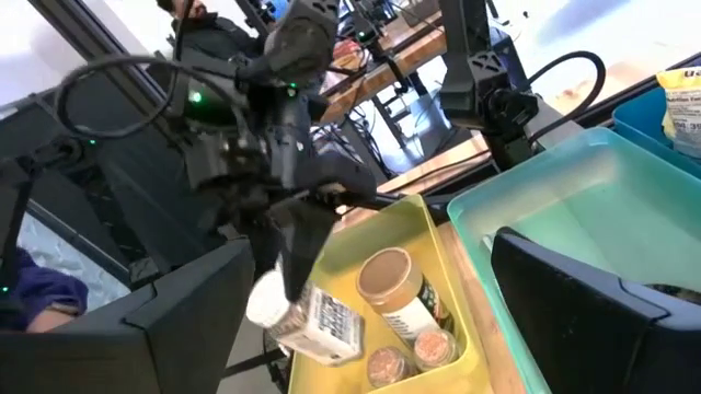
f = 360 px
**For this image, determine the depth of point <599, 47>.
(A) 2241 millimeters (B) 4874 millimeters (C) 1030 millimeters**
A

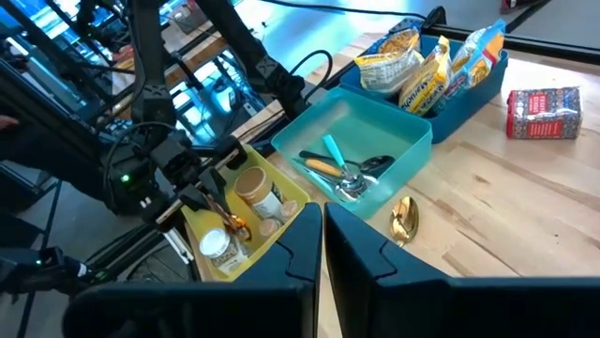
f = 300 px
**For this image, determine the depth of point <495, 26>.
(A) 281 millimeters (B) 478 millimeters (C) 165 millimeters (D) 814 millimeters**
B

